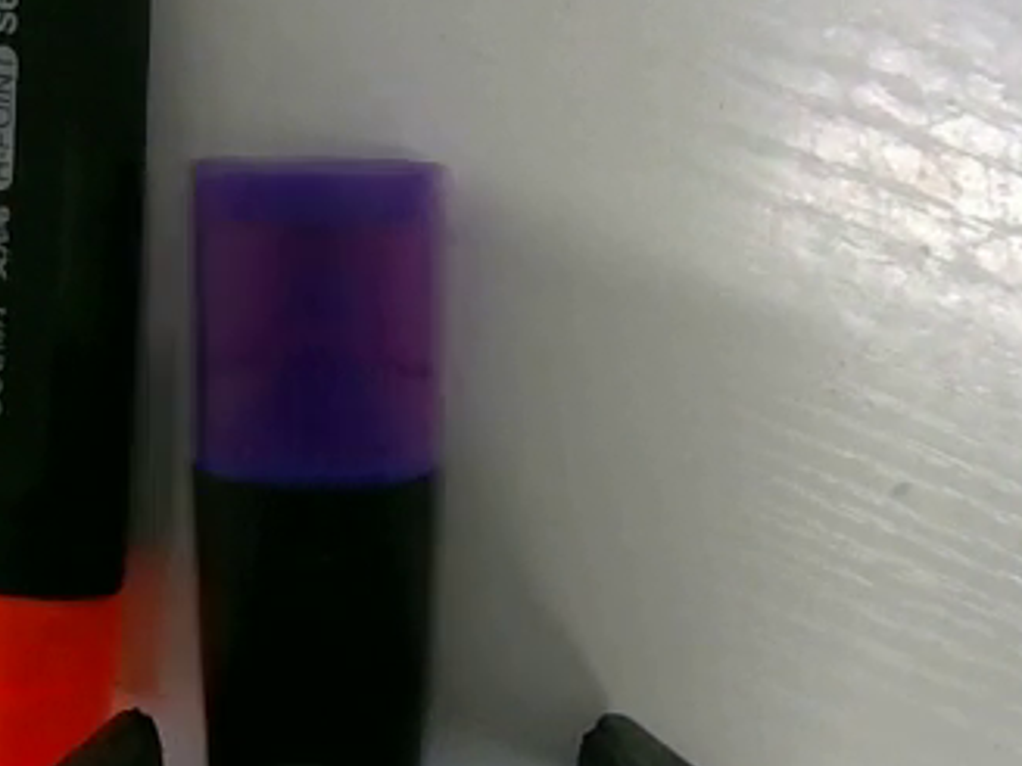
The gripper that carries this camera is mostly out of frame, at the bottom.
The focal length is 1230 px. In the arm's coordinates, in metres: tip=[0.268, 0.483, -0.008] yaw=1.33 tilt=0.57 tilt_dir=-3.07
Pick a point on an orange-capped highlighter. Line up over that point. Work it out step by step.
Orange-capped highlighter: at (20, 359)
Going straight down, the gripper lands at: (370, 738)
Offset right in the image ≈ -0.035 m
Offset up in the image ≈ 0.047 m
Image right, in the arm's axes = (cos(yaw), sin(yaw)) = (cos(1.33), sin(1.33)) = (0.238, 0.971)
Image up, in the arm's axes = (-sin(yaw), cos(yaw)) = (-0.971, 0.238)
Move = offset right · image right + offset up · image up = -0.035 · (0.238, 0.971) + 0.047 · (-0.971, 0.238) = (-0.054, -0.023) m
New position = tip + move = (0.268, 0.483) + (-0.054, -0.023) = (0.214, 0.460) m
Distance to move = √((-0.054)² + (-0.023)²) = 0.059 m
Lined up to begin with (within 0.02 m)? 0.059 ≥ 0.02, so no
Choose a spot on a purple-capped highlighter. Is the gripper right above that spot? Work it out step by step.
Purple-capped highlighter: at (316, 577)
Going straight down, the gripper lands at: (370, 738)
Offset right in the image ≈ -0.004 m
Offset up in the image ≈ 0.024 m
Image right, in the arm's axes = (cos(yaw), sin(yaw)) = (cos(1.33), sin(1.33)) = (0.238, 0.971)
Image up, in the arm's axes = (-sin(yaw), cos(yaw)) = (-0.971, 0.238)
Move = offset right · image right + offset up · image up = -0.004 · (0.238, 0.971) + 0.024 · (-0.971, 0.238) = (-0.024, 0.002) m
New position = tip + move = (0.268, 0.483) + (-0.024, 0.002) = (0.244, 0.485) m
Distance to move = √((-0.024)² + 0.002²) = 0.024 m
Lined up (within 0.02 m)? 0.024 ≥ 0.02, so no
